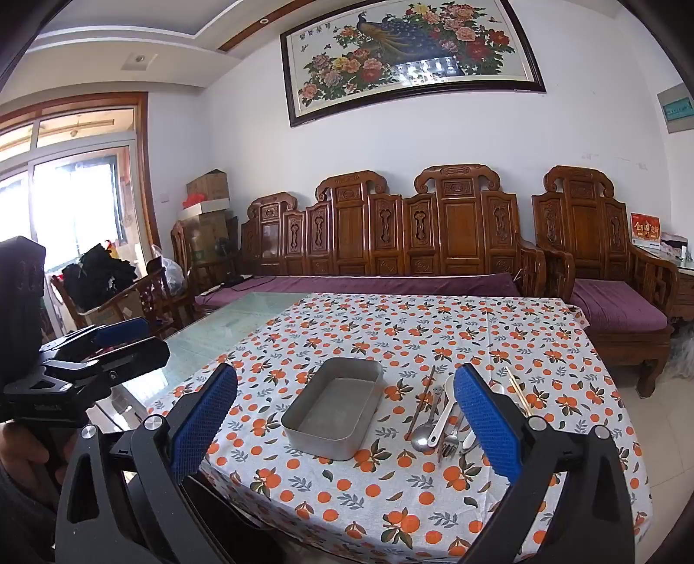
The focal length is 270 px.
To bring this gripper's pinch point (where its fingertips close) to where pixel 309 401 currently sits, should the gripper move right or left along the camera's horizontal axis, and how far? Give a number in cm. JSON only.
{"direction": "left", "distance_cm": 6.9}

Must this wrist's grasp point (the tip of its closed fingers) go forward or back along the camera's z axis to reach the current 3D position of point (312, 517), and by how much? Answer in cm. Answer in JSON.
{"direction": "forward", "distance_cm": 12.9}

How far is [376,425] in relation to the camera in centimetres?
41.3

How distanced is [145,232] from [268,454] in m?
2.451

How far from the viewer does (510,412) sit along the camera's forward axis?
7.1 centimetres

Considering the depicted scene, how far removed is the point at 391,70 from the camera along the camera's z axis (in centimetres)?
128.2

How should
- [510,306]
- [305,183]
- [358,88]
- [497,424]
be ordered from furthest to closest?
[305,183] > [358,88] > [510,306] > [497,424]

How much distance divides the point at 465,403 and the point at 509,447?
34 mm

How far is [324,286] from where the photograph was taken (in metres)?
1.590

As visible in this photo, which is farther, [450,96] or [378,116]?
[378,116]

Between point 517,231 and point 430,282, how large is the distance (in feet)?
1.991

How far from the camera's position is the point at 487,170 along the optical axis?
126.7 centimetres

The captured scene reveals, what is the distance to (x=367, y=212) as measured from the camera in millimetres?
1666

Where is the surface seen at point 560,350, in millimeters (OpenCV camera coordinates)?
(510, 138, 474)

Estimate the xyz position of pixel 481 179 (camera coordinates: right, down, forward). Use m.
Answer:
(0.797, -0.665, 1.329)

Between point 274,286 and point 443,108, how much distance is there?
5.246 ft

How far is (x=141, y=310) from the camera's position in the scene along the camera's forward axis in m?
1.146

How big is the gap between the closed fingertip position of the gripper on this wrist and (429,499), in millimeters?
289

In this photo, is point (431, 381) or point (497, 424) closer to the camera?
point (497, 424)

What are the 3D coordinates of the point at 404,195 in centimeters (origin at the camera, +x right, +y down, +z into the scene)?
(37.0, -61.8, 159.5)

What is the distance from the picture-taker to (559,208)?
111.0 centimetres

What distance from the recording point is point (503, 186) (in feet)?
4.239

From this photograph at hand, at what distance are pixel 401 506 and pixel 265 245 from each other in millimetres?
2105

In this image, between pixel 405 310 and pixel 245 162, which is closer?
pixel 405 310

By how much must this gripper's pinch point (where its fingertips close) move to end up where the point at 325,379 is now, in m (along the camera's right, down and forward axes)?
(-0.044, 0.142, 0.399)

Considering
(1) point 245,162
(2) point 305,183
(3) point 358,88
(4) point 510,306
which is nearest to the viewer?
(4) point 510,306

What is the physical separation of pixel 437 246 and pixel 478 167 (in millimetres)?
548
